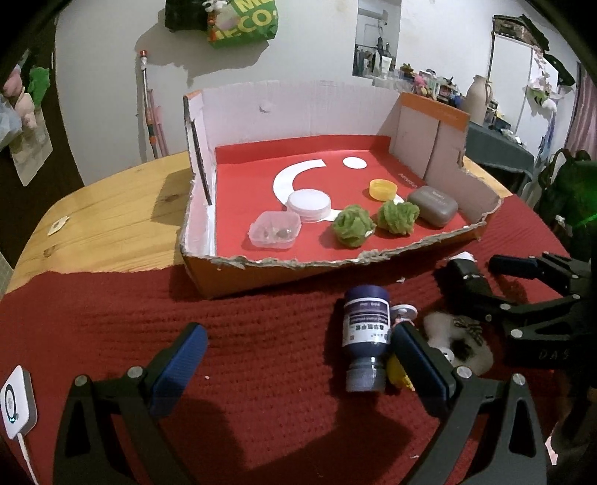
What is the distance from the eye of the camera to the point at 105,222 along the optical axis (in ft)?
0.721

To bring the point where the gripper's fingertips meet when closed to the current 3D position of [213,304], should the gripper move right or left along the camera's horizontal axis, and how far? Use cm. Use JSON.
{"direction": "left", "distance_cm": 5.8}

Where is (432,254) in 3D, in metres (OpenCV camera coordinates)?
(0.119, -0.003, 0.181)

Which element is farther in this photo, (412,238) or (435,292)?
(412,238)

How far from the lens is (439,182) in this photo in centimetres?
24.7

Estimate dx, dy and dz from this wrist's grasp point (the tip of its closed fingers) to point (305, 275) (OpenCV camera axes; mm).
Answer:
(4, -25, 1)

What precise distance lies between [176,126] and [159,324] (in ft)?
4.779

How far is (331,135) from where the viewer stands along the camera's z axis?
0.292 m

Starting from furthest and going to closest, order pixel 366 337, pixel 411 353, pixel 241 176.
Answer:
pixel 241 176
pixel 366 337
pixel 411 353

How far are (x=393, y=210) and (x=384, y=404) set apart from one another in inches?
5.72

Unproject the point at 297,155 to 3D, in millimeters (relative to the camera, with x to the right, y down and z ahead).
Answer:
(-2, -146, 299)

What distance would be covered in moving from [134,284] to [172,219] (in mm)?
88

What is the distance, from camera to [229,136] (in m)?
0.259

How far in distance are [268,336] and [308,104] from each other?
11.13 inches

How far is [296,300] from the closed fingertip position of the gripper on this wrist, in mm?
21

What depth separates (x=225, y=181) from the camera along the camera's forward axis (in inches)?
10.02

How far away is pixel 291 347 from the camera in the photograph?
0.129 metres

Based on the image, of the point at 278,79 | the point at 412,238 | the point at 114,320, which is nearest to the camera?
the point at 114,320

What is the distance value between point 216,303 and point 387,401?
126 mm

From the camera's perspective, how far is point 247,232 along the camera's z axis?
0.192 metres

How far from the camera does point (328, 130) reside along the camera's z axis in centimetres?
28.8

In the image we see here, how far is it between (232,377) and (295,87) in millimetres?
316

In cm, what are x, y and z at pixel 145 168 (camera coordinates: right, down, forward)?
(-27.7, -16.4, 32.2)

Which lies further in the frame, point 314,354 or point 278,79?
point 278,79

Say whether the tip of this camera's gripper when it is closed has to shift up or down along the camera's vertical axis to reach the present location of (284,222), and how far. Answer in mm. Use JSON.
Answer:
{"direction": "up", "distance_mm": 62}

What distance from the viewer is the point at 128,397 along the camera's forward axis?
4.8 cm

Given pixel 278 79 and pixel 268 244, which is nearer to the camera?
pixel 268 244
